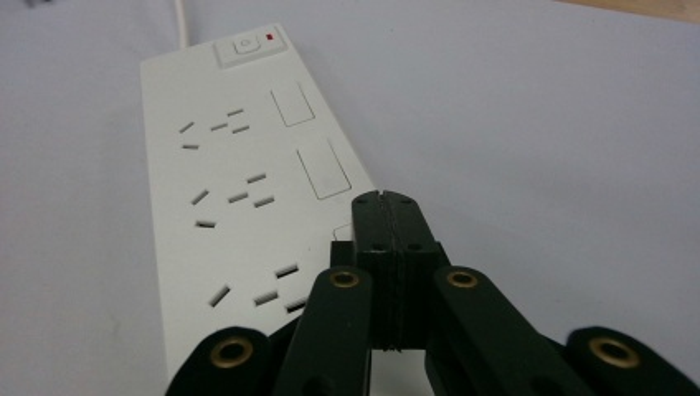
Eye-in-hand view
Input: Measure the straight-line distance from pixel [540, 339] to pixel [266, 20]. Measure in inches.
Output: roughly 10.7 inches
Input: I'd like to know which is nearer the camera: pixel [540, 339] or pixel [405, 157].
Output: pixel [540, 339]
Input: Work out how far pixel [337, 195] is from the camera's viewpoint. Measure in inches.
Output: roughly 5.4 inches
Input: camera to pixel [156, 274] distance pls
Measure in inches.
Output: roughly 5.9 inches
